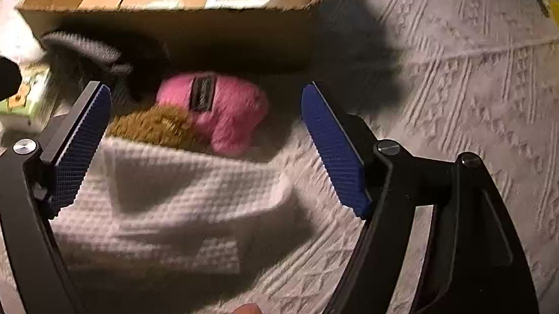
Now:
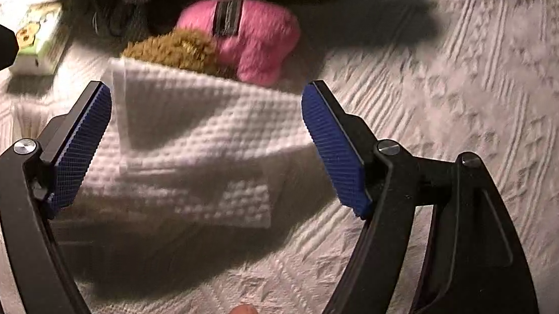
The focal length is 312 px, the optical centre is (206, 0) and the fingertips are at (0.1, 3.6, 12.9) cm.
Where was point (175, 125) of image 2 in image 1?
[158, 194]
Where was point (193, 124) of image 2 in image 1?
[173, 193]
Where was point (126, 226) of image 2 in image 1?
[118, 272]
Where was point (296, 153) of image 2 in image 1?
[261, 215]
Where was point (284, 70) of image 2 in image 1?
[253, 139]
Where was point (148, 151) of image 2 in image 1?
[135, 214]
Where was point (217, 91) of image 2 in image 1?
[193, 165]
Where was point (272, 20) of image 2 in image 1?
[242, 97]
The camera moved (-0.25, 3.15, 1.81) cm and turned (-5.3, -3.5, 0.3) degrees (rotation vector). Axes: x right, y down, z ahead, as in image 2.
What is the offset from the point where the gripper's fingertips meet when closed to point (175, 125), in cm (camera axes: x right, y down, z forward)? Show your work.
Match in image 1: (158, 194)
Lens distortion: too large to triangulate
Depth ~ 12.4 cm
Right of the camera ~ -1.3 cm
Down from the camera ~ 5.3 cm
From the fingertips = (right, down, depth) - fingertips = (-1.3, 5.3, 12.4) - (0.1, 3.6, 12.9) = (-1.4, 1.7, -0.5) cm
Between the fingers? maybe
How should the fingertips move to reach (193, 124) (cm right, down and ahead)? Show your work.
Match in image 1: (173, 193)
Lens distortion: too large to triangulate
Depth ~ 12.6 cm
Right of the camera ~ -0.5 cm
Down from the camera ~ 5.3 cm
From the fingertips = (right, down, depth) - fingertips = (-0.5, 5.3, 12.6) - (0.1, 3.6, 12.9) = (-0.6, 1.7, -0.3) cm
Between the fingers? maybe
